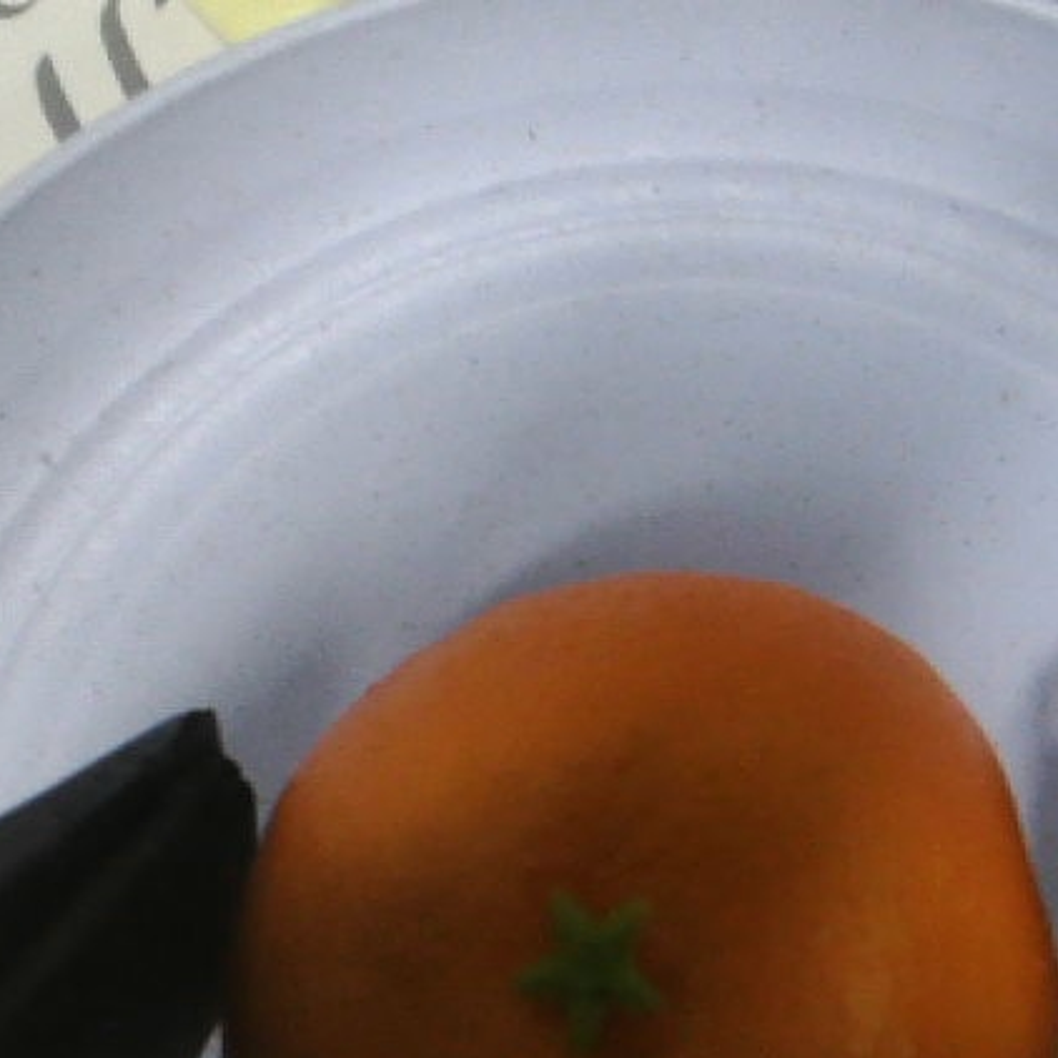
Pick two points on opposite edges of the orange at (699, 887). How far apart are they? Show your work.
Physical size ≈ 6.1 cm
Opposite edges: (251, 887), (1034, 887)
Size in the image = 1034 - 251 = 783 px
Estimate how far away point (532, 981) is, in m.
0.085
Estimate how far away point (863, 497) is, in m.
0.159
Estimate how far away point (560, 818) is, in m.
0.090
